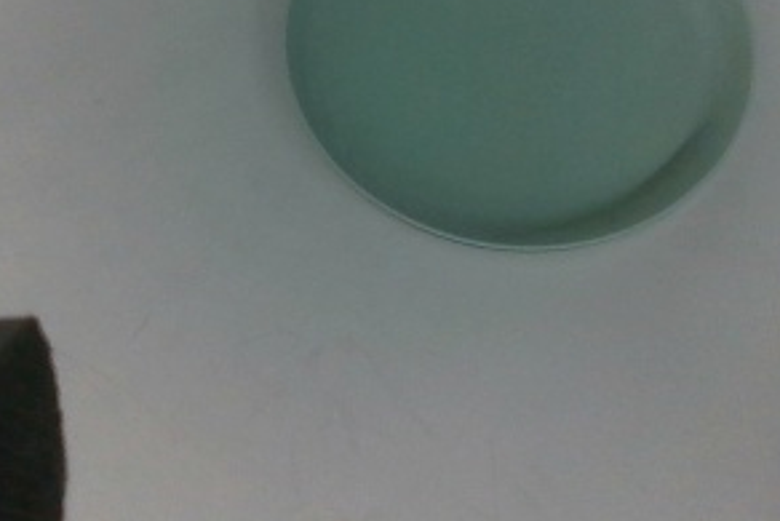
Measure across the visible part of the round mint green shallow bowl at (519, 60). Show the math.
True size ≈ 18.6 cm
Edge pixels: (289, 52), (749, 52)
Apparent size = 749 − 289 = 460 px
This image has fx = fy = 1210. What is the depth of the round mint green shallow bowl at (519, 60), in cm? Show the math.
Depth = focal length × true size ÷ apparent size = 1210 × 18.6 ÷ 460 = 48.9 cm
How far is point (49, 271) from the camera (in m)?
0.457
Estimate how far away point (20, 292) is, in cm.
45.4
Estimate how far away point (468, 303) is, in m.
0.445
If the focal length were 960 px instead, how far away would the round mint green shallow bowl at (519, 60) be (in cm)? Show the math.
Depth = focal length × true size ÷ apparent size = 960 × 18.6 ÷ 460 = 38.8 cm
